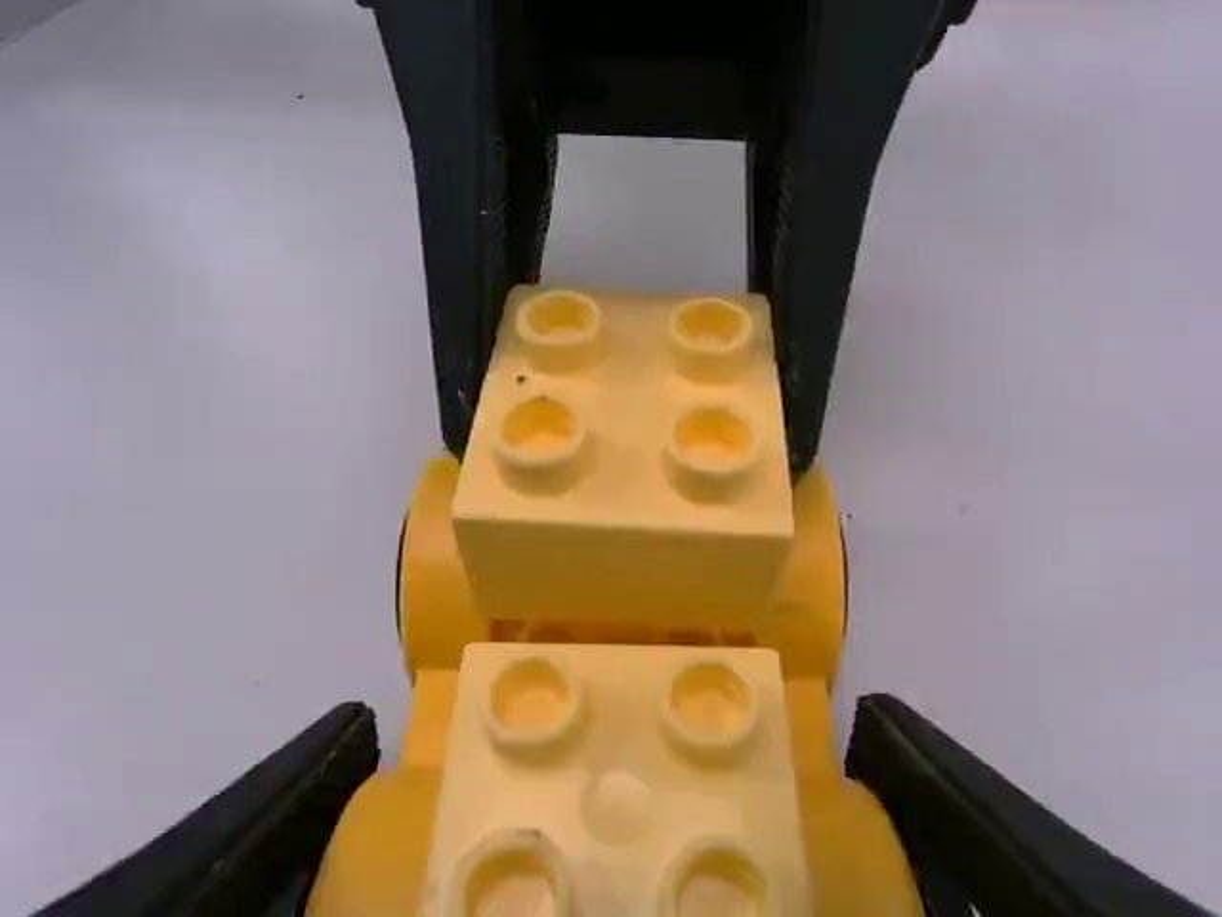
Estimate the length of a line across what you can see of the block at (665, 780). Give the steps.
Real size ~ 3.1 cm
Edge pixels: (443, 780), (795, 780)
Size in pixels = 795 - 443 = 352 px
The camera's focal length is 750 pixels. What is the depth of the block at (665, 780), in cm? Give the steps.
Depth = focal length * real size / size in pixels = 750 * 3.1 / 352 = 6.6 cm
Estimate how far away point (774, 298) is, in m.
0.086
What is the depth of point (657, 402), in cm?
8.0
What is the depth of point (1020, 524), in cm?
13.5
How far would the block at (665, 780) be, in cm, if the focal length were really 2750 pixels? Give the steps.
Depth = focal length * real size / size in pixels = 2750 * 3.1 / 352 = 24.2 cm
